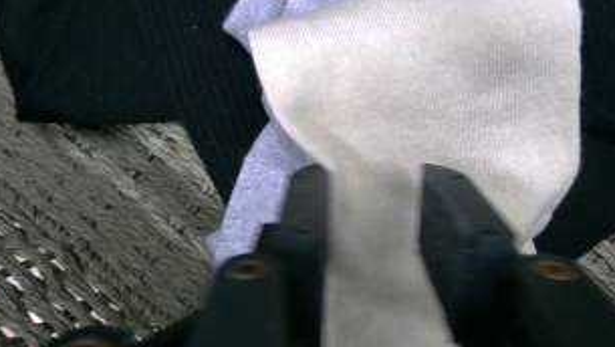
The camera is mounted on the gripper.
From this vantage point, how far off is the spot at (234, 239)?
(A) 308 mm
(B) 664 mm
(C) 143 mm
C
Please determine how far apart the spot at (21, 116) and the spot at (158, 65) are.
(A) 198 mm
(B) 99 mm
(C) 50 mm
C
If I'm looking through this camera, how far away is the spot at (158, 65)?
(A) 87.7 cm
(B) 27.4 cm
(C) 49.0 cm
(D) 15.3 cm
D
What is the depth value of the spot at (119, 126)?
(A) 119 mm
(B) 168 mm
B
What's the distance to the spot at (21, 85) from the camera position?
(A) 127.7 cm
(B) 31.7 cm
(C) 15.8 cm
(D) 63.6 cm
C
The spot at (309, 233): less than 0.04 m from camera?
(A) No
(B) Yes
A
